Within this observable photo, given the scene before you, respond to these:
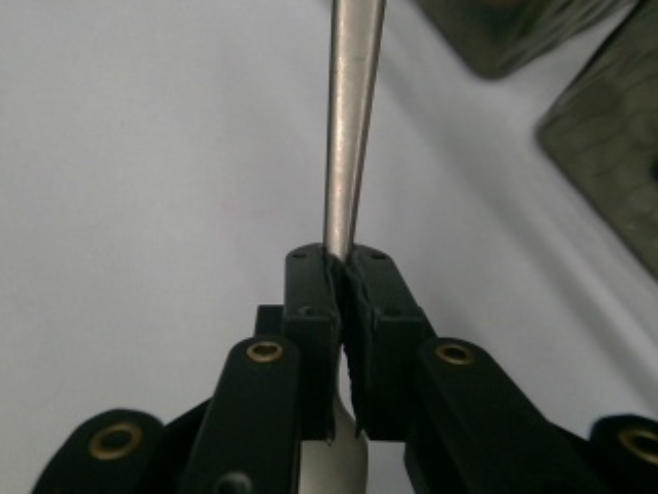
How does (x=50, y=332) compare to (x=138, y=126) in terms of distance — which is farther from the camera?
(x=138, y=126)

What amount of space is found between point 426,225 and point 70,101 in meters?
0.151

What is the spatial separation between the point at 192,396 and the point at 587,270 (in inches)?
5.55

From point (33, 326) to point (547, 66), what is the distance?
0.710 ft

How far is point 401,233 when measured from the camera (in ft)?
0.533

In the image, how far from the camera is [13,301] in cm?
15.3

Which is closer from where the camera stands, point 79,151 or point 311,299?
point 311,299

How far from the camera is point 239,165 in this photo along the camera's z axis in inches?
6.62

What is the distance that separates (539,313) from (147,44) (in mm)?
185

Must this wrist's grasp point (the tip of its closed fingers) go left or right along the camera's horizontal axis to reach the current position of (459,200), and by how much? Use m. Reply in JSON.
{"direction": "right", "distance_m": 0.048}

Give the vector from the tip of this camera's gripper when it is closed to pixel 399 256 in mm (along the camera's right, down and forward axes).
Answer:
(26, -5, 47)

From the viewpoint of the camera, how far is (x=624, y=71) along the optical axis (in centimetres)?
12.8

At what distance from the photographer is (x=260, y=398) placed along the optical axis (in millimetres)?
60

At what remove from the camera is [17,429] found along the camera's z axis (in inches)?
5.60

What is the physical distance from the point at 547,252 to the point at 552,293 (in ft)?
0.047

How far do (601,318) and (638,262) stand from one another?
0.024 meters

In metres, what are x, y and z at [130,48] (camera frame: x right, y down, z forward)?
(-0.084, -0.084, 0.182)

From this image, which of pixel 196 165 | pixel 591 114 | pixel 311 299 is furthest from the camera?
pixel 196 165

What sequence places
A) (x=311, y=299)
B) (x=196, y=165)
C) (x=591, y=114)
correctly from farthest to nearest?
(x=196, y=165)
(x=591, y=114)
(x=311, y=299)

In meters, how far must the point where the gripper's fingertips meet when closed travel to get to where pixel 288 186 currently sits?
0.064

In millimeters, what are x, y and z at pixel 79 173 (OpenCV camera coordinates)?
(-98, -29, 167)

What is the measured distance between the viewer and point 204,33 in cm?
18.4

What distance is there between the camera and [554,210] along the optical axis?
165mm

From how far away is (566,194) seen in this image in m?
0.167

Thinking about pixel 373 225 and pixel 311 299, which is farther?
pixel 373 225

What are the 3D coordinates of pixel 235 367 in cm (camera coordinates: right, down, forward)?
(-1.4, 1.8, 6.7)

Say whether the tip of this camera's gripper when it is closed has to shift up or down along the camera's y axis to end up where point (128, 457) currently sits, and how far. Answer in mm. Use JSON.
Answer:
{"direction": "down", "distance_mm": 17}
